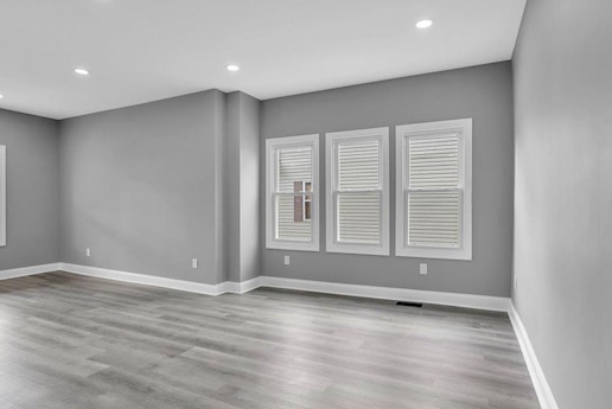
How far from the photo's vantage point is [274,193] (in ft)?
17.4

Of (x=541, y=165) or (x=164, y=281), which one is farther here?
(x=164, y=281)

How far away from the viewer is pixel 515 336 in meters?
3.32

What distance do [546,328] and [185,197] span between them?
14.3 ft

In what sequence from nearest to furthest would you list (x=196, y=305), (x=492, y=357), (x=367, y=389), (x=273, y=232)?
(x=367, y=389) < (x=492, y=357) < (x=196, y=305) < (x=273, y=232)

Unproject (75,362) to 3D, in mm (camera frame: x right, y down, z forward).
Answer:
(-1747, 1195, 2753)

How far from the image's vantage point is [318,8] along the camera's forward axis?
9.61ft

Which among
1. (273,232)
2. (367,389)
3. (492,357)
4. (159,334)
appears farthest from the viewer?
(273,232)

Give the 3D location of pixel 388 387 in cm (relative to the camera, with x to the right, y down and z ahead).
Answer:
(53, 119, 239)

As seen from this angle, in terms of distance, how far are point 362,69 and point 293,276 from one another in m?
2.82

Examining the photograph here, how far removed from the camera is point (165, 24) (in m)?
3.14

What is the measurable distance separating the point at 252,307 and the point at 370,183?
2.11 meters

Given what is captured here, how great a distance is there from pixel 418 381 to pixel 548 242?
3.96ft

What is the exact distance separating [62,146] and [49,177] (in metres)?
0.59

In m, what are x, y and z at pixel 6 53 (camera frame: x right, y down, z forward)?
(-3.03, -1.52, 3.71)

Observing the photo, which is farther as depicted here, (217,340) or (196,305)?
(196,305)

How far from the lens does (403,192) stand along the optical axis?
14.8 ft

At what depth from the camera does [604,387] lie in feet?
4.21

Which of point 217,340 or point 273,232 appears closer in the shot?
point 217,340

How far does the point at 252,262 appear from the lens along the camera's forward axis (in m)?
5.21

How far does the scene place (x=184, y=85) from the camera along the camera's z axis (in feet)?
15.7

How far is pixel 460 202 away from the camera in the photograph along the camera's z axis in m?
4.25

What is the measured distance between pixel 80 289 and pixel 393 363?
14.8 feet
